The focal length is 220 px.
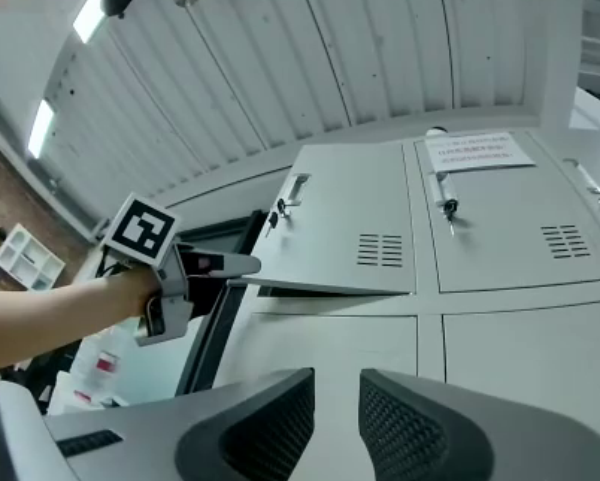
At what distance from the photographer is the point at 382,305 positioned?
0.27 metres

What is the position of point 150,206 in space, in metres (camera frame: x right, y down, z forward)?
(-0.171, -0.040, 0.240)

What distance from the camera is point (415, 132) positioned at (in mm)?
1228

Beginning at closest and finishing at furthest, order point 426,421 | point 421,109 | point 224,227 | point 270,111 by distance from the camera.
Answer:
point 426,421 < point 421,109 < point 270,111 < point 224,227

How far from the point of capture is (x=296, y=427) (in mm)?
83

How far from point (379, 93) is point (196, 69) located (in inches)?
51.56

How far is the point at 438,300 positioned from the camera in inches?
9.47

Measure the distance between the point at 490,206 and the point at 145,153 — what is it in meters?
2.76

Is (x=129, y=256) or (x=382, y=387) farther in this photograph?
(x=129, y=256)

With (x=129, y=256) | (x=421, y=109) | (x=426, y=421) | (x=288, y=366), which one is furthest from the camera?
(x=421, y=109)

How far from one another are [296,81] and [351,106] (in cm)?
40.7

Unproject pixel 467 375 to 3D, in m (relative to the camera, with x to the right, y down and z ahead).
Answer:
(0.173, 0.142, 0.171)

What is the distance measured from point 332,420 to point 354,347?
9.1 cm

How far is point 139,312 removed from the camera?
228 mm

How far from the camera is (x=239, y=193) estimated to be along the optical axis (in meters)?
1.88

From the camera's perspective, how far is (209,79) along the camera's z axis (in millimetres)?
1462

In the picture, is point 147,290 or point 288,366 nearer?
point 147,290

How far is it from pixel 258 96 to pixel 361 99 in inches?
28.48

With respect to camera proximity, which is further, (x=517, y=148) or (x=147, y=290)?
(x=517, y=148)

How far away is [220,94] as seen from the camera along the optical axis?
1544 mm

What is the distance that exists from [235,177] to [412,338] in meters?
1.91

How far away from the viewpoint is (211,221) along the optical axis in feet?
7.43

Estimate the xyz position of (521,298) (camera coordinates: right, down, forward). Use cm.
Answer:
(26.3, 6.6, 18.6)
